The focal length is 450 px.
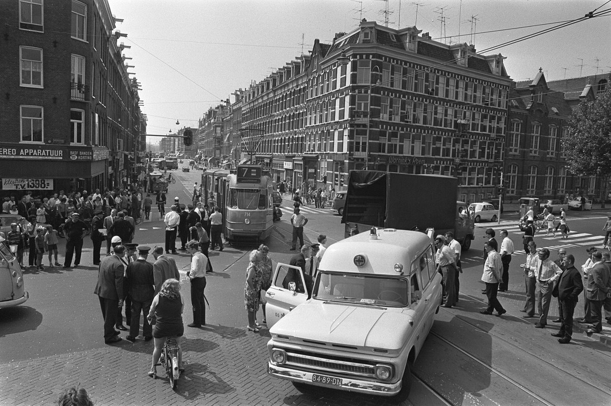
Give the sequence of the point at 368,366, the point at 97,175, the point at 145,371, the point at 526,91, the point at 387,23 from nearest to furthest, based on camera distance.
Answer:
the point at 368,366, the point at 145,371, the point at 97,175, the point at 387,23, the point at 526,91

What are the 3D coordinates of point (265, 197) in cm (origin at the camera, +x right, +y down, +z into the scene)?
(-172, -23, 1902)

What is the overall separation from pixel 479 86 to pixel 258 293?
4736 cm

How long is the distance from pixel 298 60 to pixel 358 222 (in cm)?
4547

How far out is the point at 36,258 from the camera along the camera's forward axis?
13.7 meters

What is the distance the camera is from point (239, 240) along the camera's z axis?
1920 cm

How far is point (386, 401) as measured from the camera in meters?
6.24

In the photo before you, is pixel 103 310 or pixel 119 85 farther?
pixel 119 85

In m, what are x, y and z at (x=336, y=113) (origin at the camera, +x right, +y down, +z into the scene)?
(3.01, -8.65, 43.03)

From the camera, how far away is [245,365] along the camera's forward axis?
293 inches

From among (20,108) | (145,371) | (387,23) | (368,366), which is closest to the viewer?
(368,366)

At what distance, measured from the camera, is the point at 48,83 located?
24812 mm

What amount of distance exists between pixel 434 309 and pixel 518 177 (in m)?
51.8

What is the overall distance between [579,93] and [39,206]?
64.7 metres

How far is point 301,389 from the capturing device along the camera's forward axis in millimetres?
6445

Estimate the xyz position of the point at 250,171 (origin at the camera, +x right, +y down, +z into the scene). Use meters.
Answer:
(-2.30, -1.34, 18.83)

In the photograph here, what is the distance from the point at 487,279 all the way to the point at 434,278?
2.21m

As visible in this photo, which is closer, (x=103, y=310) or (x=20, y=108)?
(x=103, y=310)

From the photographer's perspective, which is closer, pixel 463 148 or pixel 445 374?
pixel 445 374

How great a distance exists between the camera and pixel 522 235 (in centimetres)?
2709

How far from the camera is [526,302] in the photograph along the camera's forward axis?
1138 cm

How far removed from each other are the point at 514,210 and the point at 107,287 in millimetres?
43037

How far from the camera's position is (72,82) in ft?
85.3
